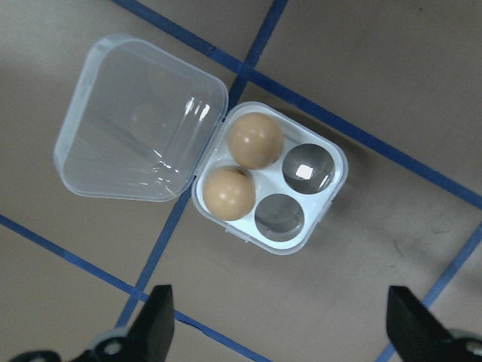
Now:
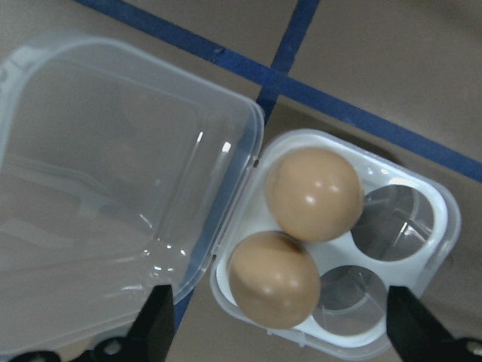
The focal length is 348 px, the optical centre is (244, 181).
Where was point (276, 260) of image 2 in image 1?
[228, 177]
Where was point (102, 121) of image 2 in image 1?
[133, 87]
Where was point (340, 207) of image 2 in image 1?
[264, 146]
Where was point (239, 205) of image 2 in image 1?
[212, 146]
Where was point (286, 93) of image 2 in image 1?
[252, 80]
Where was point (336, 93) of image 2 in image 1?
[285, 83]
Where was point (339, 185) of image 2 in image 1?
[264, 133]
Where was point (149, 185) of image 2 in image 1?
[159, 133]
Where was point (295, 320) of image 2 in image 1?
[236, 213]
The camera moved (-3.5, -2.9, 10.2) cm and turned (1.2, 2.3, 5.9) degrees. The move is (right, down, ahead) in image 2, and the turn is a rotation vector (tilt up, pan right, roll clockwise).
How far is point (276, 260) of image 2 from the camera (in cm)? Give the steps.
Same point in image 1: (228, 177)
Lens distortion: small
Without the rotation = (228, 177) rotated by (-1.2, -2.3, -5.9) degrees = (214, 187)
Parallax in y = 187 - 260 = -73 px
Pixels from centre = 187 - 181 = 6 px
Depth = (focal length · move down - pixels from centre · move ahead) / parallax = (348 · (-2.9) - 6 · 10.2) / (-73) = (-1009.2 - 61.2) / (-73) = -1070.4 / (-73) = 14.7 cm
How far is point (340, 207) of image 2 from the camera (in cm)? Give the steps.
Same point in image 1: (264, 146)
Lens distortion: small
Without the rotation = (264, 146) rotated by (-1.2, -2.3, -5.9) degrees = (247, 152)
Parallax in x = 247 - 340 = -93 px
Pixels from centre = 247 - 244 = 3 px
Depth = (focal length · move right - pixels from centre · move ahead) / parallax = (348 · (-3.5) - 3 · 10.2) / (-93) = (-1218 - 30.6) / (-93) = -1248.6 / (-93) = 13.4 cm
